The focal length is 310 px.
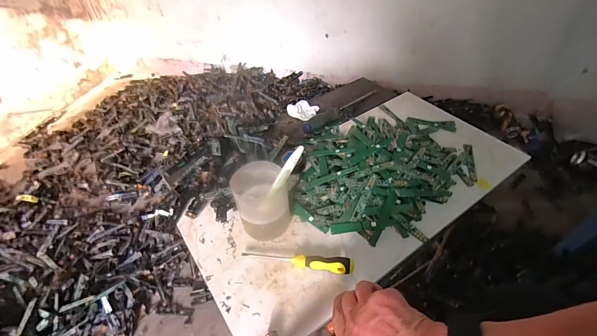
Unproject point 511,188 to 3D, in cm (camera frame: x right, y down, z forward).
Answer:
(68.5, 6.6, 99.5)

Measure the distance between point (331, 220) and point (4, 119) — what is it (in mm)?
1441

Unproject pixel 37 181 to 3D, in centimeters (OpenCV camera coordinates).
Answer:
(-93.5, 4.7, 111.0)

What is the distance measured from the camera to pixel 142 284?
0.849 m

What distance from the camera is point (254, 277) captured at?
42.7 centimetres

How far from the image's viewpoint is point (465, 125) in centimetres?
63.0

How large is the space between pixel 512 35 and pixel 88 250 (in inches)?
62.27

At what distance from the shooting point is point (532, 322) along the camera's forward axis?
0.221m

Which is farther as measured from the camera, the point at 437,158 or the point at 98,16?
the point at 98,16

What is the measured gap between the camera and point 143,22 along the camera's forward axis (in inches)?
56.78

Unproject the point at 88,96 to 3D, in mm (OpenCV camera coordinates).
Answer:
(-1014, -343, 1496)

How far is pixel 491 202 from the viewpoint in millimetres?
977

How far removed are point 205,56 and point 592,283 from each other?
5.063 feet

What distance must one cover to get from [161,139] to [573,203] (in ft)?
4.790

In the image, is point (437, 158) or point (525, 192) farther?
point (525, 192)

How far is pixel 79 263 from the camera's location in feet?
2.924

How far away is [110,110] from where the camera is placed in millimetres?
1383

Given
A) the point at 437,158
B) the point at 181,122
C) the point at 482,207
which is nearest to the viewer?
the point at 437,158

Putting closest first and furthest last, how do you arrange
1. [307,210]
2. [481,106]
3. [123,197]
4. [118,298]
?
[307,210] < [118,298] < [123,197] < [481,106]

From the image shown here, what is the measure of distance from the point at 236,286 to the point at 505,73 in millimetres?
1302

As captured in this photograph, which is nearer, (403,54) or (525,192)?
(525,192)

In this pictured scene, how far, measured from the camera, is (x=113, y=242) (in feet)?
3.076

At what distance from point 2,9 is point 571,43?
1999 mm
